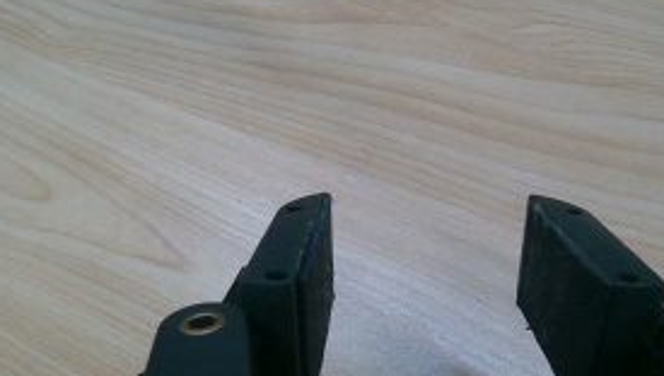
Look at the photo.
Looking at this photo, is the surface at (x=134, y=326) farther from the camera than the surface at (x=433, y=32)?
No
Which is closer to the camera if you compare the surface at (x=39, y=304) and the surface at (x=254, y=73)?
surface at (x=39, y=304)
How far is the surface at (x=575, y=220) from where the picture was taken, in cm? Just the number.
8.6
Which is nearer to us in this shot, the surface at (x=218, y=102) or the surface at (x=571, y=324)?
surface at (x=571, y=324)
